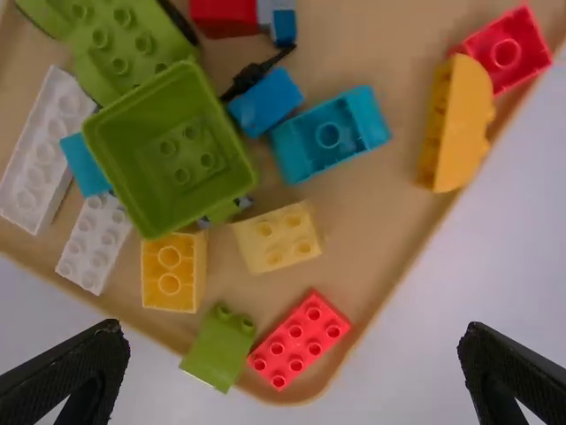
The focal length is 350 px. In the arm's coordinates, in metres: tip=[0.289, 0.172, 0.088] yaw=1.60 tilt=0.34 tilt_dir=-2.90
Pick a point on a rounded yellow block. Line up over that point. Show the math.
Rounded yellow block: at (463, 124)
Spot straight below the gripper: (305, 256)
Gap right in the picture: about 0.076 m
Gap up in the picture: about 0.068 m
Picture right, in the arm's axes = (cos(yaw), sin(yaw)) = (cos(1.60), sin(1.60)) = (-0.029, 1.000)
Picture up, in the arm's axes = (-sin(yaw), cos(yaw)) = (-1.000, -0.029)
Move = gap right * picture right + gap up * picture up = 0.076 * (-0.029, 1.000) + 0.068 * (-1.000, -0.029) = (-0.070, 0.074) m
Goal = tip + move = (0.289, 0.172) + (-0.070, 0.074) = (0.219, 0.246) m
Length of the move = sqrt((-0.070)^2 + 0.074^2) = 0.102 m
Lined up already (within 0.02 m)? 0.102 >= 0.02, so no
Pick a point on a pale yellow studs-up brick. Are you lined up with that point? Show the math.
Pale yellow studs-up brick: at (277, 238)
Spot straight below the gripper: (305, 256)
Gap right in the picture: about -0.016 m
Gap up in the picture: about 0.010 m
Picture right, in the arm's axes = (cos(yaw), sin(yaw)) = (cos(1.60), sin(1.60)) = (-0.029, 1.000)
Picture up, in the arm's axes = (-sin(yaw), cos(yaw)) = (-1.000, -0.029)
Move = gap right * picture right + gap up * picture up = -0.016 * (-0.029, 1.000) + 0.010 * (-1.000, -0.029) = (-0.010, -0.016) m
Goal = tip + move = (0.289, 0.172) + (-0.010, -0.016) = (0.279, 0.156) m
Length of the move = sqrt((-0.010)^2 + (-0.016)^2) = 0.019 m
Lined up (within 0.02 m)? 0.019 < 0.02, so yes
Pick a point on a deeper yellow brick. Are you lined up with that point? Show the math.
Deeper yellow brick: at (174, 270)
Spot straight below the gripper: (305, 256)
Gap right in the picture: about -0.075 m
Gap up in the picture: about -0.010 m
Picture right, in the arm's axes = (cos(yaw), sin(yaw)) = (cos(1.60), sin(1.60)) = (-0.029, 1.000)
Picture up, in the arm's axes = (-sin(yaw), cos(yaw)) = (-1.000, -0.029)
Move = gap right * picture right + gap up * picture up = -0.075 * (-0.029, 1.000) + (-0.010) * (-1.000, -0.029) = (0.012, -0.075) m
Goal = tip + move = (0.289, 0.172) + (0.012, -0.075) = (0.301, 0.097) m
Length of the move = sqrt(0.012^2 + (-0.075)^2) = 0.076 m
Lined up (within 0.02 m)? 0.076 >= 0.02, so no
